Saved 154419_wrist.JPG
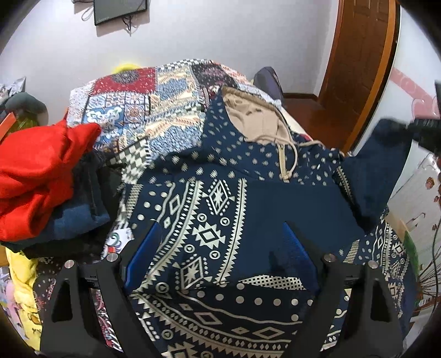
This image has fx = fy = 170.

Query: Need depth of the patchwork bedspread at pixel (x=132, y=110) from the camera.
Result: Approx. 0.432 meters.
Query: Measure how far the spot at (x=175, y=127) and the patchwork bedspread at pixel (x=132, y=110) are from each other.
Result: Approx. 0.229 meters.
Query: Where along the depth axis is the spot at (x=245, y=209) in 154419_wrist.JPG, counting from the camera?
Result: Approx. 0.220 meters.
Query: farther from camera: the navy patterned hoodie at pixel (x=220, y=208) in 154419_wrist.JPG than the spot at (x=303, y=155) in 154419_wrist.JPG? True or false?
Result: False.
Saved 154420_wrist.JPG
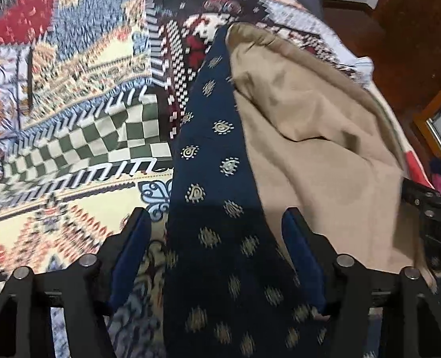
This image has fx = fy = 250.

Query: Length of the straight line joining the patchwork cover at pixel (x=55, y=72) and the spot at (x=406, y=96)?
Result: Approx. 1.430 meters.
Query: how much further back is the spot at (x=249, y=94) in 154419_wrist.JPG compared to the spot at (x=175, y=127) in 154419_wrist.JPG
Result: Approx. 0.136 meters.
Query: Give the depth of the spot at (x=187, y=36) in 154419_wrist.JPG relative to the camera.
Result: Approx. 0.935 meters.
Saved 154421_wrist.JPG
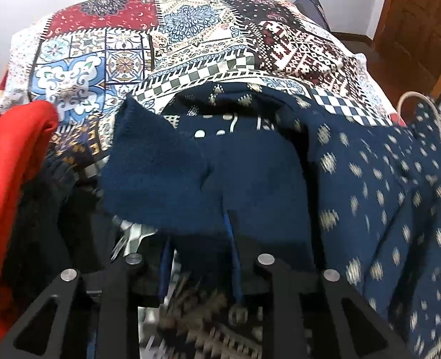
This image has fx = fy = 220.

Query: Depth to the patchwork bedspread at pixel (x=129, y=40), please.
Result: Approx. 0.304 meters.
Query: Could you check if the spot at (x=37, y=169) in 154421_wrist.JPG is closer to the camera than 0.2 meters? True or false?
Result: True.
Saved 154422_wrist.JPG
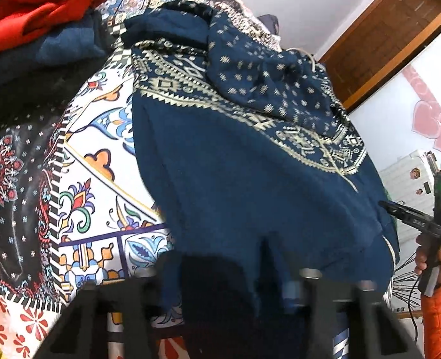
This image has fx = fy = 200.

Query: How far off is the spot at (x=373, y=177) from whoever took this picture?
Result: Approx. 0.287 meters.
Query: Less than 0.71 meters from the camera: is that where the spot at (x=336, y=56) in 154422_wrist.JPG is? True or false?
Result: False.
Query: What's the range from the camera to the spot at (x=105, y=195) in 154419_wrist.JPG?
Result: Approx. 0.224 meters.
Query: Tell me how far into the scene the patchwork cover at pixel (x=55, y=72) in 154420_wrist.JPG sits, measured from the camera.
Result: Approx. 0.209 meters.
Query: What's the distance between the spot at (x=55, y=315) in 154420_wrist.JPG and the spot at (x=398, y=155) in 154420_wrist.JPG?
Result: Approx. 0.279 meters.
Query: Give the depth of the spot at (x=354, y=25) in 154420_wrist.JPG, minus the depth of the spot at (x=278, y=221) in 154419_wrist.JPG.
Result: 0.973 meters.
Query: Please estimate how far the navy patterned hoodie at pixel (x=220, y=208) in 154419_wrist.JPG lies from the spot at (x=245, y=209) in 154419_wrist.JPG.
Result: Approx. 0.033 meters.
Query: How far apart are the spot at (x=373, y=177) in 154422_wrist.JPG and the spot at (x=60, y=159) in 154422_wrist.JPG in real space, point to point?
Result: Approx. 0.457 meters.
